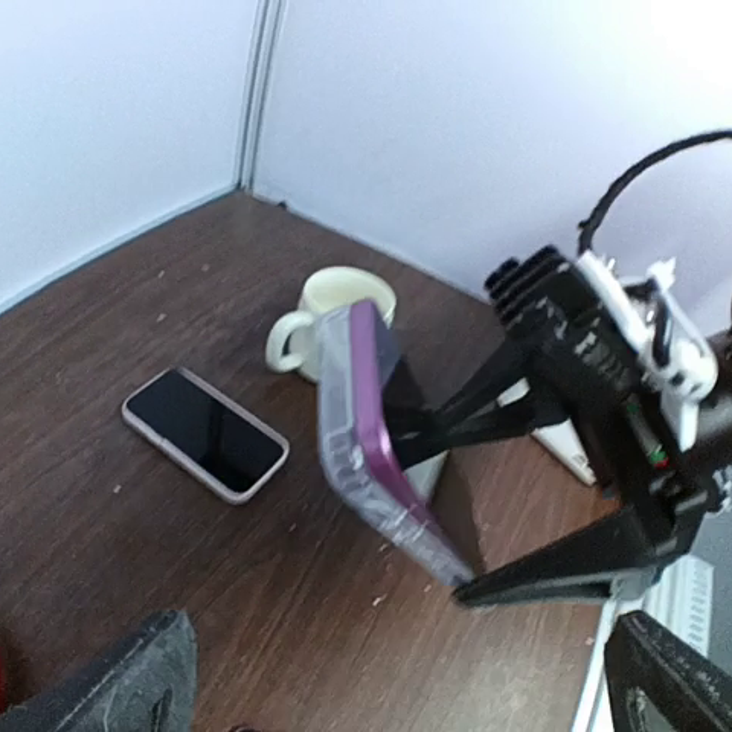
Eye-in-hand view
If the image were wrongly displayed as its mirror image, which way would one look from the dark phone at (x=218, y=435) to find the purple-edged phone at (x=363, y=366), right or left? -> left
Would denying that the purple-edged phone at (x=363, y=366) is to the left of the dark phone at (x=218, y=435) be a mistake? -> no
Would a depth camera at this viewpoint give the dark phone at (x=218, y=435) a lesser depth reading than the purple-edged phone at (x=363, y=366)? -> no
